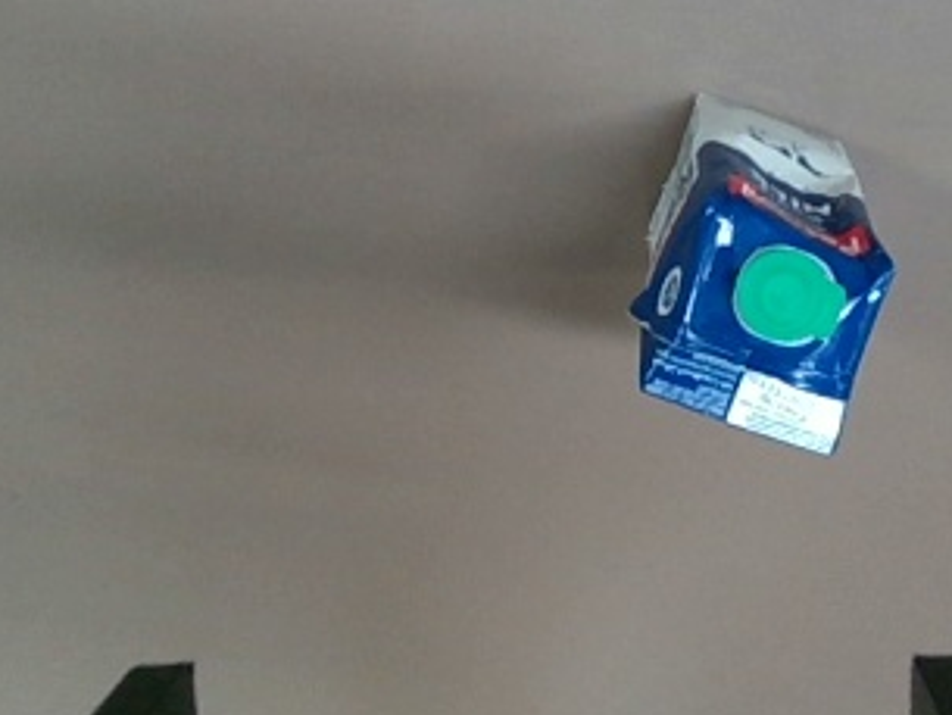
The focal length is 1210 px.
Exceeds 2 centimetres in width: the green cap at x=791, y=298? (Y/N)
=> Y.
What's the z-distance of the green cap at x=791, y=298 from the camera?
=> 397 millimetres.
